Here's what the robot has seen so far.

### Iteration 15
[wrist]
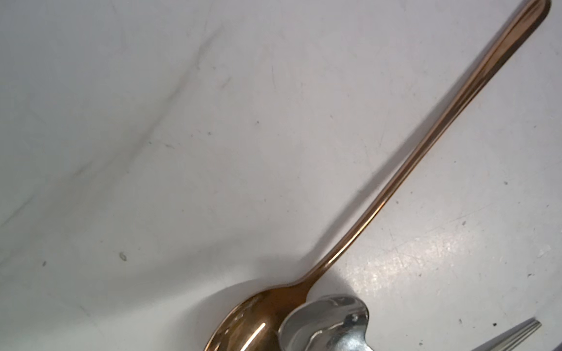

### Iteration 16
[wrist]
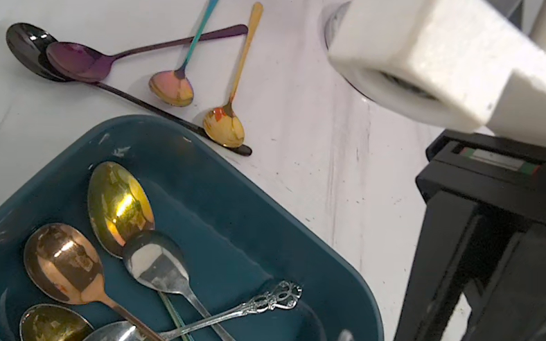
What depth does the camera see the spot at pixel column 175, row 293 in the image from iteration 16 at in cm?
Approximately 33.8 cm
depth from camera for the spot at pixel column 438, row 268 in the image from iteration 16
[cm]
Approximately 13.9 cm
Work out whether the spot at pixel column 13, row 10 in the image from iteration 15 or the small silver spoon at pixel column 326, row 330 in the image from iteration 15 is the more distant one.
The small silver spoon at pixel column 326, row 330 in the image from iteration 15
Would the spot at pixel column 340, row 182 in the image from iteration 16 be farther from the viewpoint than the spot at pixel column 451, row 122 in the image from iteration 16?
Yes
